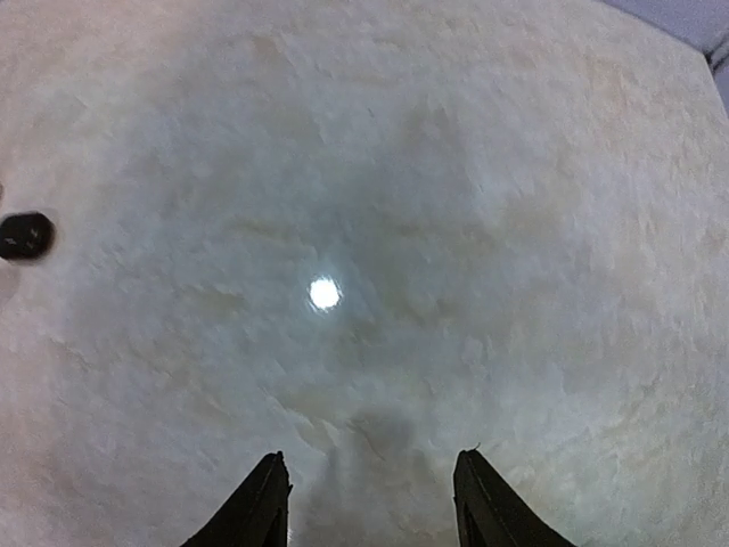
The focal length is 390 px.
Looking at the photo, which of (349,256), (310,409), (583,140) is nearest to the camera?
(310,409)

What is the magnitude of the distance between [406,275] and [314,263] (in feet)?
0.195

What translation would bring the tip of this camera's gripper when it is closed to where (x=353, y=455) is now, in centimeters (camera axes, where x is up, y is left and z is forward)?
(-6.1, 0.9, 13.0)

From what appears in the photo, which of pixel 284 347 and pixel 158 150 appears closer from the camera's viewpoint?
pixel 284 347

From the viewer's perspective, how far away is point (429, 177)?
0.269m

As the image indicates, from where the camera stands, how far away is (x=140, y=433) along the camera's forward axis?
21.7 centimetres

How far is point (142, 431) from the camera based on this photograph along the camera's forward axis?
217mm

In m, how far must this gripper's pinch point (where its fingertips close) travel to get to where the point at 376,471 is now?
0.147

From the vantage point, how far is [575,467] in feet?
0.739

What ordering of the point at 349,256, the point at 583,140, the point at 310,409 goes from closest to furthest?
the point at 310,409 < the point at 349,256 < the point at 583,140

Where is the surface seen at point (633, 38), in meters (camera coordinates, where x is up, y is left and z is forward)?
(0.284, -0.326, 0.334)

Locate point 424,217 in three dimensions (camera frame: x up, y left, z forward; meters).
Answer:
(0.037, -0.040, 0.261)

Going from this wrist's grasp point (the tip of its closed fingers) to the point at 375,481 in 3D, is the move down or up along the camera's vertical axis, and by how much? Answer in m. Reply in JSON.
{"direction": "down", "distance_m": 0.079}

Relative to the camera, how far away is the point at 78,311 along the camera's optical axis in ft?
0.763

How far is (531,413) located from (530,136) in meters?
0.212

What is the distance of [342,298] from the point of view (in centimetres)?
24.6

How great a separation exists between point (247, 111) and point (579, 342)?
302mm

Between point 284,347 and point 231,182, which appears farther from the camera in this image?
point 231,182

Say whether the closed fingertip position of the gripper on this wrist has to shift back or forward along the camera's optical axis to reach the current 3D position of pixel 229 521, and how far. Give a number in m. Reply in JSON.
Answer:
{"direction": "back", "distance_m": 0.032}

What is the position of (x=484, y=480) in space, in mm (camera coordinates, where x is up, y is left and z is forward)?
(-46, -26, 75)

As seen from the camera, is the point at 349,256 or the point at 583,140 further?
the point at 583,140

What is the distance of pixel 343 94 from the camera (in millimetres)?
282

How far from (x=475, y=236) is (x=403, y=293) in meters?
0.065

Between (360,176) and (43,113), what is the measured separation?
330 mm

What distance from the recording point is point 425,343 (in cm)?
24.2

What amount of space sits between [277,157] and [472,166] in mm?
142

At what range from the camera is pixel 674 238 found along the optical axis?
0.272 meters
